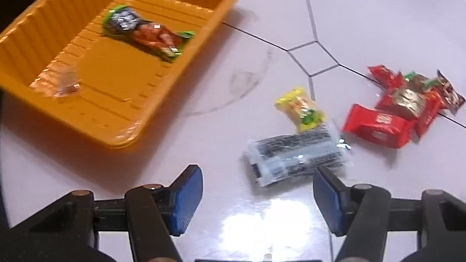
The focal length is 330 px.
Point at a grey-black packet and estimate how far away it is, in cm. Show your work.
Position in the image: (296, 156)
Edges: (290, 134), (301, 176)
Size in pixels = √((301 − 290)² + (176 − 134)²) = 43 px
True size ≈ 3.8 cm
Distance from the camera = focal length × true size ÷ size in pixels = 330 × 3.8 ÷ 43 = 29.2 cm
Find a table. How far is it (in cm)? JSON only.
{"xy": [377, 12], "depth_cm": 46.4}
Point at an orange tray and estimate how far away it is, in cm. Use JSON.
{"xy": [47, 7], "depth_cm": 30.8}
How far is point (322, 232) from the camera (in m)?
0.25
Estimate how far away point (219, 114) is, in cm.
31.5
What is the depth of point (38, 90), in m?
0.30
